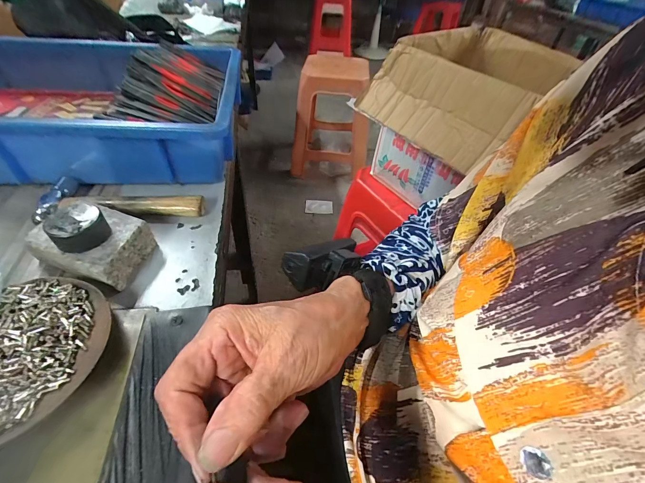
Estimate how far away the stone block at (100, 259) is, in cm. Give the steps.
Opposite edges: (34, 227), (141, 265)
Physical span across the line of sight ≈ 9.8 cm
Apparent span = √((141 - 34)² + (265 - 227)²) = 114 px
Focal length ≈ 300 px
Distance from the camera = focal length × physical span / apparent span = 300 × 9.8 / 114 = 25.8 cm
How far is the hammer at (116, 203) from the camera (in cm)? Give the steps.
Opposite edges: (36, 206), (203, 199)
Physical span across the line of sight ≈ 17.3 cm
Apparent span = √((203 - 36)² + (206 - 199)²) = 167 px
Distance from the camera = focal length × physical span / apparent span = 300 × 17.3 / 167 = 31.1 cm
